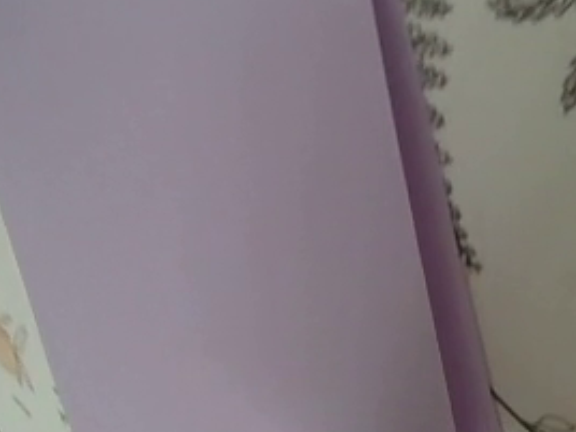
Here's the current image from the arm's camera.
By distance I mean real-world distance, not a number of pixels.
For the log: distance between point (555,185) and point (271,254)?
Roughly 4.5 cm in a straight line.

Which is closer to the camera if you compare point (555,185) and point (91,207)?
Point (555,185) is the nearer one.

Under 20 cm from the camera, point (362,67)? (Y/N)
Y

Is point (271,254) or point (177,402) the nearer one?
Point (271,254) is in front.

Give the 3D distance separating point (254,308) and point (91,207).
It's about 3.9 cm.

